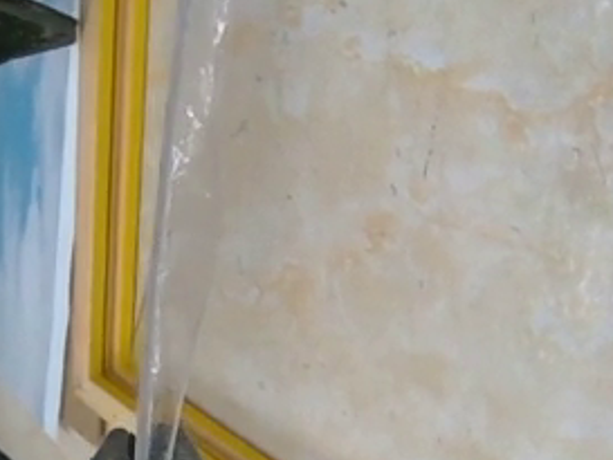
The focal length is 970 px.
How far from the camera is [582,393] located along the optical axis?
273 mm

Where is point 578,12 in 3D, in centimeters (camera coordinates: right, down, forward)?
(6.7, -5.4, 26.0)

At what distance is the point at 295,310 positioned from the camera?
353 millimetres

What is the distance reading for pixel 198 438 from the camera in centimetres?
40.0

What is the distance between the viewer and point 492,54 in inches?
10.99

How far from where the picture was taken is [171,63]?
0.36 metres

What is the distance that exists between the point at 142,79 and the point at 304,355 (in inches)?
5.30

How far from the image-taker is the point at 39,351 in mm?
499

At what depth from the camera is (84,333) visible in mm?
455

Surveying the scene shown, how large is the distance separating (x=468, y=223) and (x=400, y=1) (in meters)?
0.07

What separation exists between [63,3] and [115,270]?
0.392 feet

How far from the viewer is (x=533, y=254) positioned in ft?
0.91

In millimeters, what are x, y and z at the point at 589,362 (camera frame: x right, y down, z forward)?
(75, 36, 271)

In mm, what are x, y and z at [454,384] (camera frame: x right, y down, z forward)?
(44, 48, 305)

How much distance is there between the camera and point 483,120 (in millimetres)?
284

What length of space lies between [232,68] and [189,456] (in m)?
0.25

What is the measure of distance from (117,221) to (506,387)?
0.661 feet

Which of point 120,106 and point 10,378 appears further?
point 10,378

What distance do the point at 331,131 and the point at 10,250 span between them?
0.25 m
